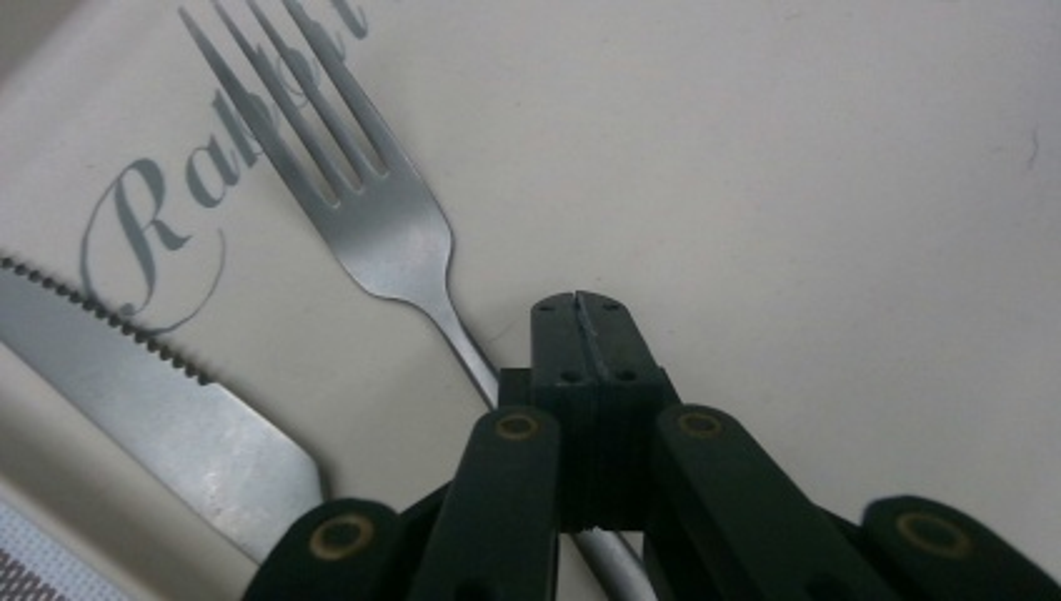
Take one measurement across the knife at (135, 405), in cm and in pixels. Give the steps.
Actual span ≈ 2.0 cm
Endpoints: (110, 435), (179, 355)
Span in pixels = √((179 − 110)² + (435 − 355)²) = 106 px
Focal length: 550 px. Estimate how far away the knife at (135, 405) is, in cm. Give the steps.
Depth = focal length × actual span / span in pixels = 550 × 2.0 / 106 = 10.4 cm
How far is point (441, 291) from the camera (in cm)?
11.4
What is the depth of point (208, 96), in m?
0.118
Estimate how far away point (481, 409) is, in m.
0.112
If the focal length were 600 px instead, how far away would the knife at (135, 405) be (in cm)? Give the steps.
Depth = focal length × actual span / span in pixels = 600 × 2.0 / 106 = 11.3 cm
